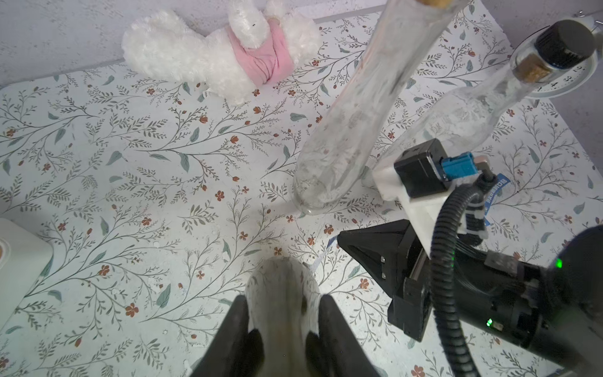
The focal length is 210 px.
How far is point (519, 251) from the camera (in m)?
0.35
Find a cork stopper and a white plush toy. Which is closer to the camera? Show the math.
Cork stopper: pixel (530, 71), depth: about 14.7 cm
White plush toy: pixel (250, 54), depth: about 32.5 cm
Comparison: 14.7 < 32.5
Closer to the camera: cork stopper
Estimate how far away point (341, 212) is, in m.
0.36
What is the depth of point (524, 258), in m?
0.35
